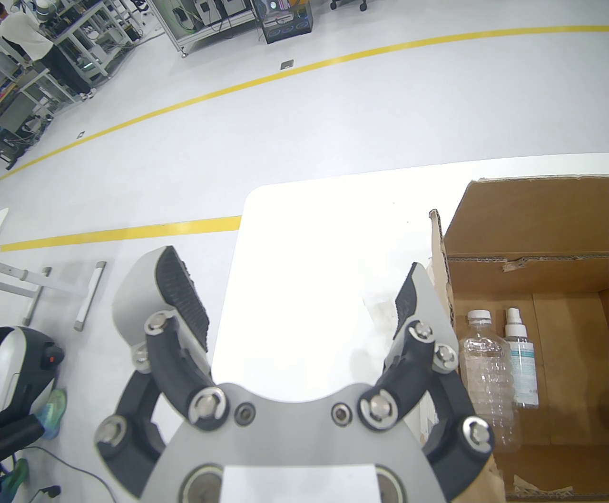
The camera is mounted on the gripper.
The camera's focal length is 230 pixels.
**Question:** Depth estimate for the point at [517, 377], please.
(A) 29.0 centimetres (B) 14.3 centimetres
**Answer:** A

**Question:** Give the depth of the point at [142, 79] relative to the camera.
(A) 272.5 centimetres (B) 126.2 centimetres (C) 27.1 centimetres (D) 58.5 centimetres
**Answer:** A

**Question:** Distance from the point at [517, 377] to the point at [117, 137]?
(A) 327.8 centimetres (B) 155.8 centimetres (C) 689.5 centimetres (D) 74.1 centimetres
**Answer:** A

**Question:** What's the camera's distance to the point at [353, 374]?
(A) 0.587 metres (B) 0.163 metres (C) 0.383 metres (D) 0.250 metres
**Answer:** C

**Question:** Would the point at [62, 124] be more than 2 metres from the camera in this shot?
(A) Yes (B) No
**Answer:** A

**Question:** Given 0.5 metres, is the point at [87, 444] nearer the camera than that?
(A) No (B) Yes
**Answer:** A

